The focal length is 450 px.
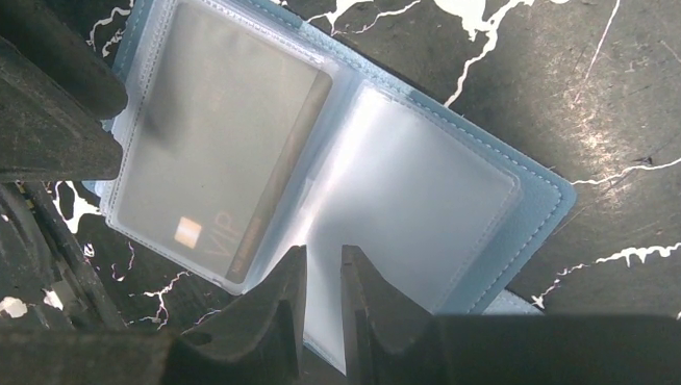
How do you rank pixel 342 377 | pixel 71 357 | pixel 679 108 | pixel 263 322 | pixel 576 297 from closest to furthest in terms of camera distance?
pixel 71 357 < pixel 263 322 < pixel 679 108 < pixel 576 297 < pixel 342 377

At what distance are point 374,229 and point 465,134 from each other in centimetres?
4.1

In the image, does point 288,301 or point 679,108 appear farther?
point 679,108

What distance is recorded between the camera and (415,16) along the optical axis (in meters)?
0.14

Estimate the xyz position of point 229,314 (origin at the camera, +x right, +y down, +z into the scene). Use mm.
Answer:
(-22, 24, 87)

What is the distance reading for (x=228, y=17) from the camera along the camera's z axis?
0.443ft

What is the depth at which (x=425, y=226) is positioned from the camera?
0.14 meters

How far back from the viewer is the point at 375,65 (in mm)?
145

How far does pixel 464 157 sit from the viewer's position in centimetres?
13.3

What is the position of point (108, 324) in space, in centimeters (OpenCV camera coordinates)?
(-11.4, 6.5, 21.7)

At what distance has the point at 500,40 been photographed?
0.13 m

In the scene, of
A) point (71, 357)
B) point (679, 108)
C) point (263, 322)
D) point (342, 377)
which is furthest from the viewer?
point (342, 377)

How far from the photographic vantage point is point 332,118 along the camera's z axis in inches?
5.64

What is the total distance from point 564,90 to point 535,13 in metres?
0.02

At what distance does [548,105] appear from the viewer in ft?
0.44

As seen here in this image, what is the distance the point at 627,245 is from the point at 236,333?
0.12 m

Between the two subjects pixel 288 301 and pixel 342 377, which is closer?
pixel 288 301

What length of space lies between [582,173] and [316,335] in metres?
0.11

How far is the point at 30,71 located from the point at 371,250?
0.11m

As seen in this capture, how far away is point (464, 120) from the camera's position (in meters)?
0.14

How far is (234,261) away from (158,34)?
0.267 ft

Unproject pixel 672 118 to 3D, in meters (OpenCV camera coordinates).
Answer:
(0.093, -0.021, 0.127)

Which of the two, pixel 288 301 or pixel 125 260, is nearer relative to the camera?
pixel 288 301
